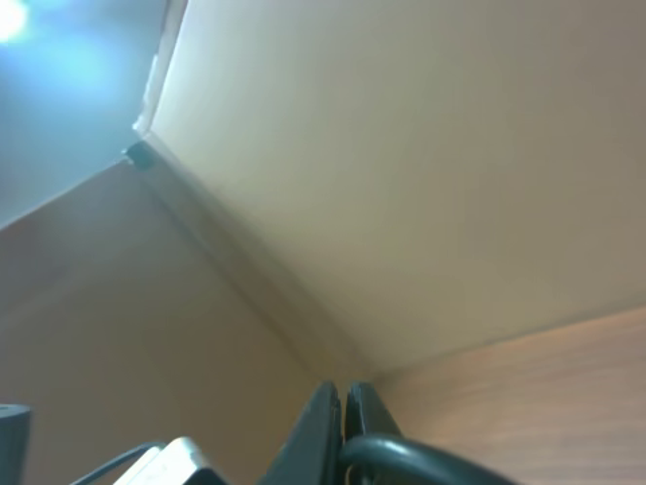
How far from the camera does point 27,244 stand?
87.0 centimetres

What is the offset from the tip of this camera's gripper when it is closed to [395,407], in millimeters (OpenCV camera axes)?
(132, 278, 726)

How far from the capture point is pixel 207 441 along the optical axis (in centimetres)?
80.8

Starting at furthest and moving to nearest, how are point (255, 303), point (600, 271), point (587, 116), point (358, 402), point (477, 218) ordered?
point (255, 303) > point (477, 218) > point (600, 271) > point (587, 116) > point (358, 402)

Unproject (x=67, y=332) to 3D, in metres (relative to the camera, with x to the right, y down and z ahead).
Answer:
(-0.463, 0.163, 0.818)

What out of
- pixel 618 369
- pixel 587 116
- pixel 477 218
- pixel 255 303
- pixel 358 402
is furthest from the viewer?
pixel 255 303

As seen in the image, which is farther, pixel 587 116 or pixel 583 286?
pixel 583 286

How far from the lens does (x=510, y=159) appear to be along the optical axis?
1.695 ft

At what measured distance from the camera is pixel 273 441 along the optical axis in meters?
0.846

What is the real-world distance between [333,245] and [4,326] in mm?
594

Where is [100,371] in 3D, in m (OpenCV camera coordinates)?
(-0.399, 0.231, 0.805)

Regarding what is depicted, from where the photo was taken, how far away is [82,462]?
733 millimetres

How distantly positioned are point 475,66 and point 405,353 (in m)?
0.592

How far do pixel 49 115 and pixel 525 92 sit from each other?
0.992 m

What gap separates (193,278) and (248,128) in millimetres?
345

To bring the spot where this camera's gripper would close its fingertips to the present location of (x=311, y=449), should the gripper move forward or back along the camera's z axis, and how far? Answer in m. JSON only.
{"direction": "back", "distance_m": 0.031}

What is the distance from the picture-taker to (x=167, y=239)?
0.963 meters

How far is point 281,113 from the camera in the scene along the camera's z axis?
28.33 inches

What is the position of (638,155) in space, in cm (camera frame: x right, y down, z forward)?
(32.6, -9.0, 42.8)

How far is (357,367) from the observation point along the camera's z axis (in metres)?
0.963

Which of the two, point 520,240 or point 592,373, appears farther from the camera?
point 520,240

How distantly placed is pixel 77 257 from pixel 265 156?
43.1cm

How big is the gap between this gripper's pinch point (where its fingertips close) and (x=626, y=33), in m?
0.452

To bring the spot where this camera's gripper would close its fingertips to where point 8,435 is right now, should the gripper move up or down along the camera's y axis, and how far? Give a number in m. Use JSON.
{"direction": "down", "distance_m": 0.049}

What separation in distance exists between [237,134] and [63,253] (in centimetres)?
41.9

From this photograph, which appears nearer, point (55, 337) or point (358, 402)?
point (358, 402)

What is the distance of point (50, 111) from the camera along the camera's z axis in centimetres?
99.2
